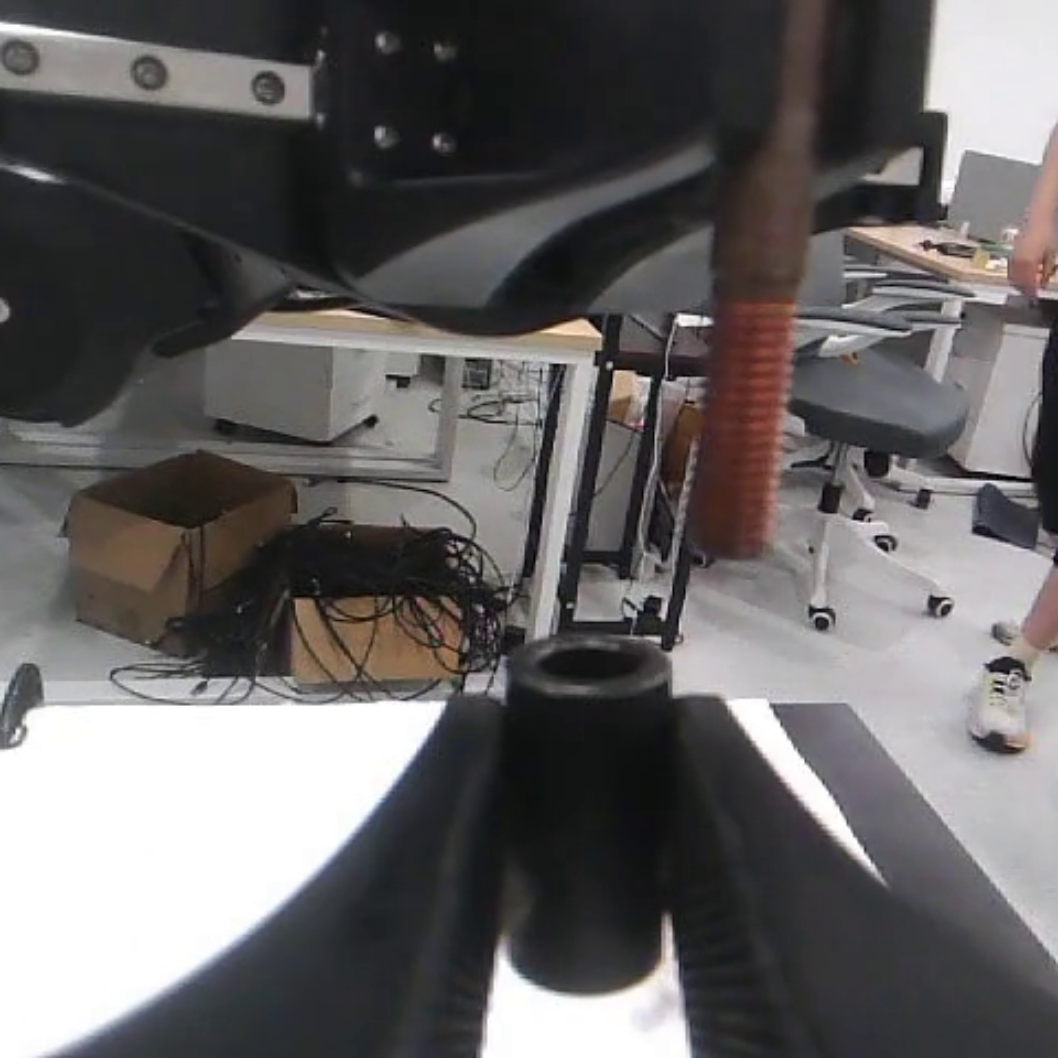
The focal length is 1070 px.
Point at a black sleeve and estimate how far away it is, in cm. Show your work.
Pixel: (585, 838)
Edges: (587, 635), (587, 995)
Apparent span = 995 − 635 = 360 px
Physical span ≈ 3.6 cm
Depth = focal length × physical span ÷ apparent span = 1070 × 3.6 ÷ 360 = 10.7 cm
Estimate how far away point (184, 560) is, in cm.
202.6
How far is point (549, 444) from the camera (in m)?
2.214
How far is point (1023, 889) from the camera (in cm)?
180.5
